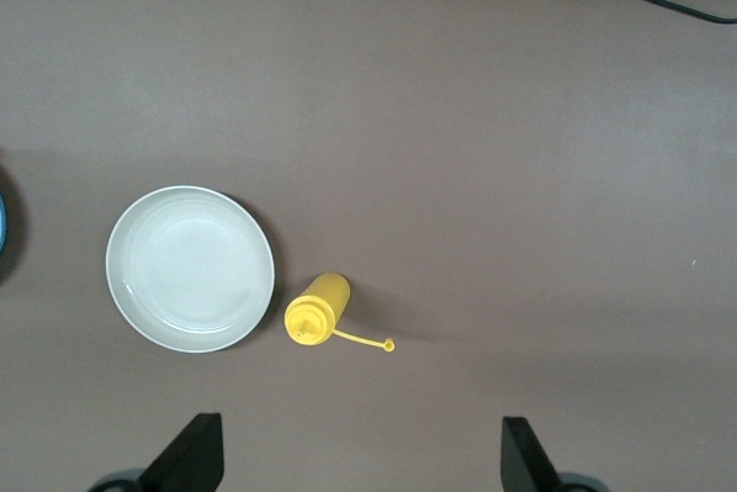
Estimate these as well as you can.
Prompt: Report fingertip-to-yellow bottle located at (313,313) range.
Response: The gap is 0.273 m.

